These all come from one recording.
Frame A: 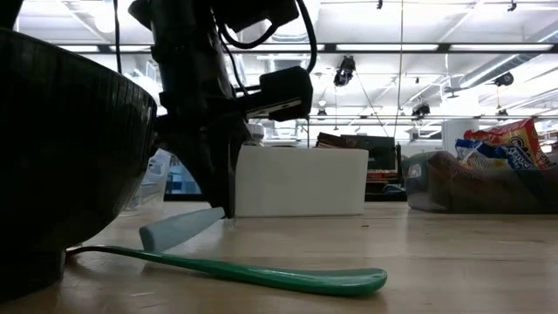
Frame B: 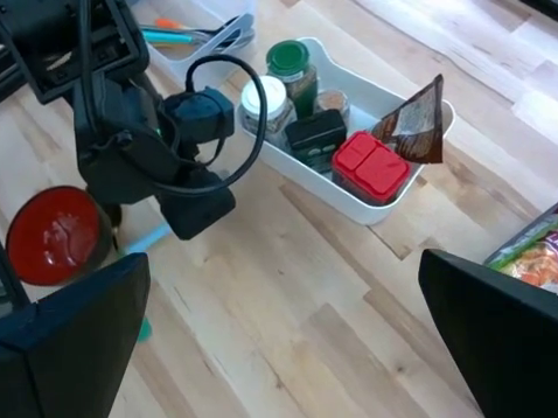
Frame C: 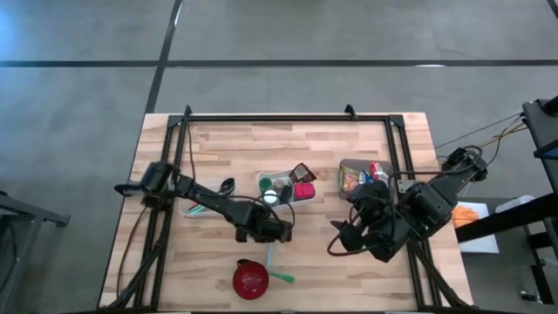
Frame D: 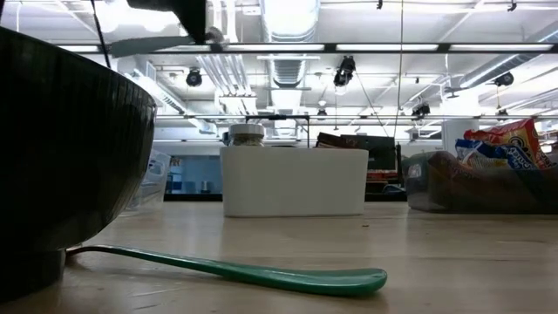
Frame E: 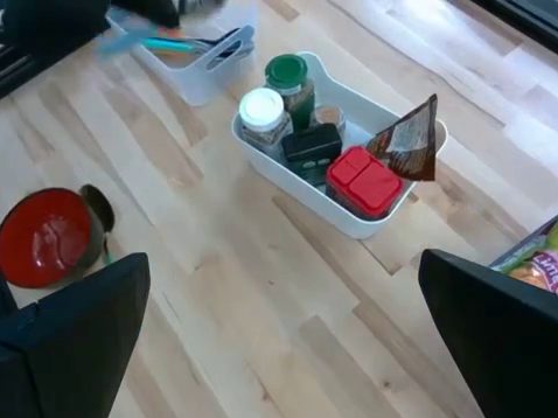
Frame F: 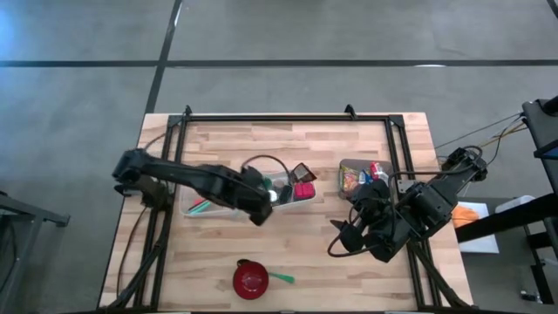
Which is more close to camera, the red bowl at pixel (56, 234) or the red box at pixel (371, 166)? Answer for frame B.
That would be the red box.

